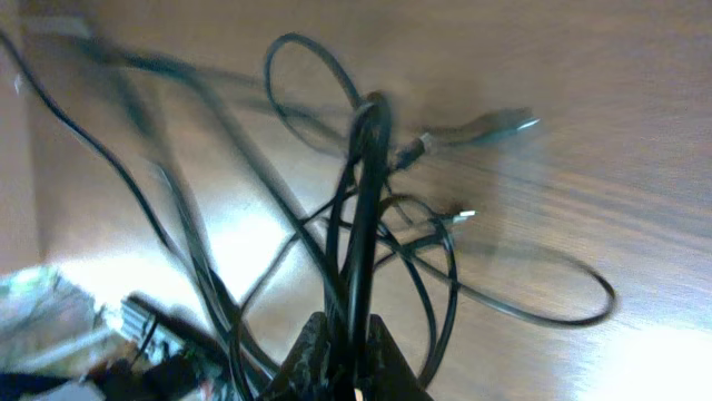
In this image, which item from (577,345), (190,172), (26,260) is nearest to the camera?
(577,345)

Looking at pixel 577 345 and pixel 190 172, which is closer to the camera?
pixel 577 345

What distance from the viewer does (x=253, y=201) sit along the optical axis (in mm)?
452

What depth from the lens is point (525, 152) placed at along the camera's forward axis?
0.293 meters

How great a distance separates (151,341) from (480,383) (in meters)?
0.509

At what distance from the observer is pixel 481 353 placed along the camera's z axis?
338mm

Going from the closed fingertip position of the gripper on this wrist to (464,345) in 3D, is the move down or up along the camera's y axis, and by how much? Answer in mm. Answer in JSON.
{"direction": "down", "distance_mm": 105}

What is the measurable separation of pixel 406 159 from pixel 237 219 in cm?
24.7

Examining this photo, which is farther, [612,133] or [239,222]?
[239,222]

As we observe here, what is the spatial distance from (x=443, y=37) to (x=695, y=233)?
0.778 feet

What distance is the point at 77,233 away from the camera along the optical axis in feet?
2.294

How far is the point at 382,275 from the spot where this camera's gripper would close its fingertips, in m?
0.287

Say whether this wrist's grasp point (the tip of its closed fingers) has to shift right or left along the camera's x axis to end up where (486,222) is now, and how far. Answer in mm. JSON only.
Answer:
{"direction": "right", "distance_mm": 118}

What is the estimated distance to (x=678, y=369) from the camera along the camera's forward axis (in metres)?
0.266

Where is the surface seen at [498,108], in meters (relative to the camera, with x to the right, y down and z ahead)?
(0.121, -0.075, 0.298)

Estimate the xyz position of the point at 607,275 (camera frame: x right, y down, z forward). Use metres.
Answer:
(0.198, 0.059, 0.278)

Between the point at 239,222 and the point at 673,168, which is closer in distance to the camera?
the point at 673,168

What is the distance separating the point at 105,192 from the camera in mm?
624

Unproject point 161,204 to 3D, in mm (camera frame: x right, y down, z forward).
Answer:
(-291, 7, 547)

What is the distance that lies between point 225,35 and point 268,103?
105 mm

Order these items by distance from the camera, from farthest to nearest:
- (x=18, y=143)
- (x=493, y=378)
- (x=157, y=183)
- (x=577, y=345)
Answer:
(x=18, y=143) → (x=157, y=183) → (x=493, y=378) → (x=577, y=345)

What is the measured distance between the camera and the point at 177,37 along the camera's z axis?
1.555 feet

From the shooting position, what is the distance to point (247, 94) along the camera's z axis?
42.9 cm

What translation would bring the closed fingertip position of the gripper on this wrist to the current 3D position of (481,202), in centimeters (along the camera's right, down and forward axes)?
(11.3, -3.3, 22.2)

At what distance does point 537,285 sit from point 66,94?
79.2 centimetres

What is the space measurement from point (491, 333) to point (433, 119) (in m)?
0.202

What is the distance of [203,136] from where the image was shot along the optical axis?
0.479 m
